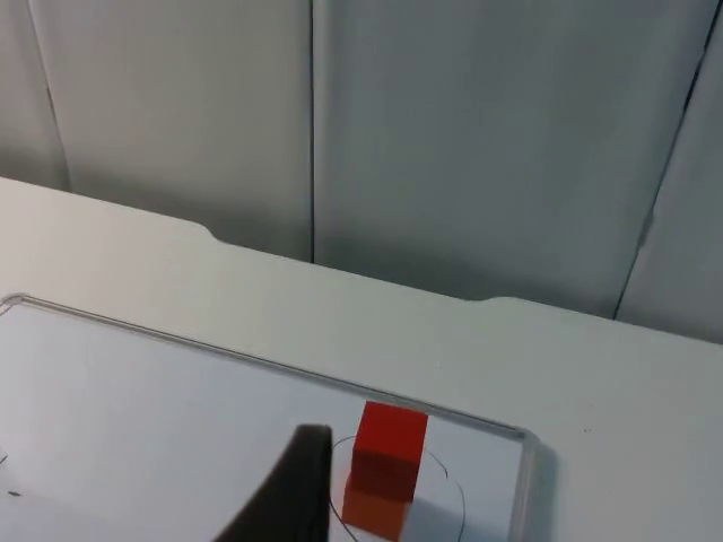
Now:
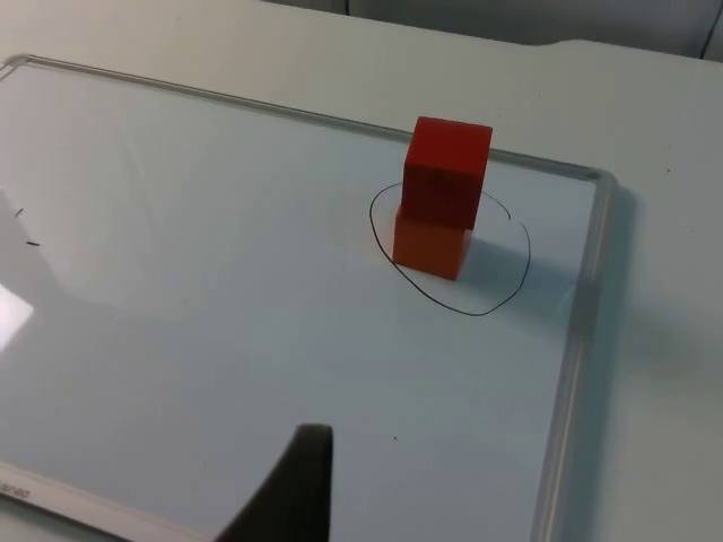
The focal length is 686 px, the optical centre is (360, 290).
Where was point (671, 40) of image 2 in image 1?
[588, 302]
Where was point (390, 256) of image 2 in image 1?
[339, 516]
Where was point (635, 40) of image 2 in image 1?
[557, 299]
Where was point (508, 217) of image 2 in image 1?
[446, 475]
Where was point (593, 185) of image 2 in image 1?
[520, 445]
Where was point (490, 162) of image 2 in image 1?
[432, 417]
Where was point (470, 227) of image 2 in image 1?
[409, 500]
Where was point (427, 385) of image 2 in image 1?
out of view
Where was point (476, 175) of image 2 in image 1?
[414, 461]
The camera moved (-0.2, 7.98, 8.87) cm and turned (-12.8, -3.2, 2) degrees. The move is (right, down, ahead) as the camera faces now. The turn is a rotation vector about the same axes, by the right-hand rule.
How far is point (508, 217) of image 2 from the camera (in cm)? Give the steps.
In image 1: (446, 475)
Lens distortion: small
Without the rotation = (446, 475) rotated by (12.8, 3.2, -2) degrees = (485, 315)
Disparity in y = 315 − 217 = 98 px
Pixels from centre = 315 − 290 = 25 px
Depth = (focal length × move down − pixels from centre × move ahead) ÷ disparity = (686 × 7.98 − 25 × 8.87) ÷ 98 = (5474.28 − 221.75) ÷ 98 = 5252.53 ÷ 98 = 53.6 cm
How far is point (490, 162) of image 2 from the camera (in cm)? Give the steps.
In image 1: (432, 417)
Lens distortion: small
Without the rotation = (432, 417) rotated by (12.8, 3.2, -2) degrees = (471, 259)
Disparity in y = 259 − 162 = 97 px
Pixels from centre = 259 − 290 = -31 px
Depth = (focal length × move down − pixels from centre × move ahead) ÷ disparity = (686 × 7.98 − (-31) × 8.87) ÷ 97 = (5474.28 − (-274.97)) ÷ 97 = 5749.25 ÷ 97 = 59.3 cm
